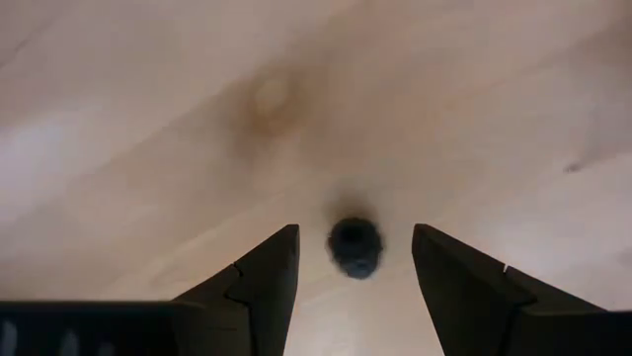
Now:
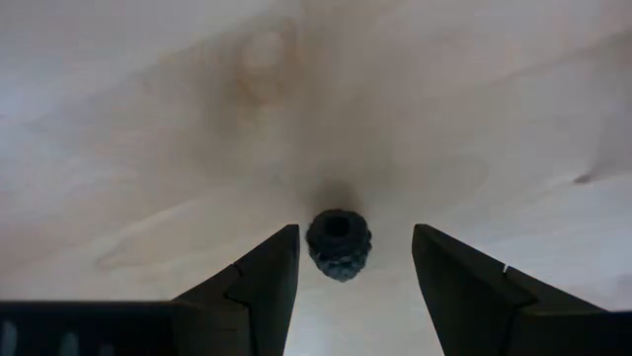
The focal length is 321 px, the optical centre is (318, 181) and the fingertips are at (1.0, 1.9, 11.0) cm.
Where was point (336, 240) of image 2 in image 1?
[352, 245]
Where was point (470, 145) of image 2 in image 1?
[468, 148]
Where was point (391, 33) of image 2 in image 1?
[388, 59]
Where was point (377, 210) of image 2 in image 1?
[388, 214]
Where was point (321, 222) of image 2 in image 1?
[339, 229]
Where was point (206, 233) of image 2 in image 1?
[240, 249]
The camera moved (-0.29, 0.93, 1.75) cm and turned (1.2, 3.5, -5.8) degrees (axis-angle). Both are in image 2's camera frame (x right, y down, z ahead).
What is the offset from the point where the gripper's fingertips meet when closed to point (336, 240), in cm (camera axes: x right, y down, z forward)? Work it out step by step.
Match in image 1: (352, 245)
Lens distortion: small
Corrected for the turn = (352, 245) rotated by (-1.2, -3.5, 5.8) degrees = (325, 254)
Parallax in y = 254 − 240 = 14 px
Pixels from centre = 254 − 181 = 73 px
Depth = (focal length × move down − pixels from centre × move ahead) / parallax = (321 × 0.93 − 73 × 1.75) / 14 = (298.53 − 127.75) / 14 = 170.78 / 14 = 12.2 cm
Right of the camera = (x − centre x) × depth / focal length = (336 − 318) × 12.2 / 321 = 0.7 cm
Down from the camera = (y − centre y) × depth / focal length = (240 − 181) × 12.2 / 321 = 2.2 cm
Offset = (right, down, depth) − fingertips = (0.7, 2.2, 12.2) − (1.0, 1.9, 11.0) = (-0.3, 0.3, 1.2) cm
Between the fingers? maybe
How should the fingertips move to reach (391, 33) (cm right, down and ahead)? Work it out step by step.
Match in image 1: (388, 59)
Lens distortion: small
Corrected for the turn = (388, 59) rotated by (-1.2, -3.5, 5.8) degrees = (379, 75)
Parallax in y = 75 − 33 = 42 px
Pixels from centre = 75 − 181 = -106 px
Depth = (focal length × move down − pixels from centre × move ahead) / parallax = (321 × 0.93 − (-106) × 1.75) / 42 = (298.53 − (-185.5)) / 42 = 484.03 / 42 = 11.5 cm
Right of the camera = (x − centre x) × depth / focal length = (391 − 318) × 11.5 / 321 = 2.6 cm
Down from the camera = (y − centre y) × depth / focal length = (33 − 181) × 11.5 / 321 = -5.3 cm
Offset = (right, down, depth) − fingertips = (2.6, -5.3, 11.5) − (1.0, 1.9, 11.0) = (1.6, -7.2, 0.5) cm
Between the fingers? no
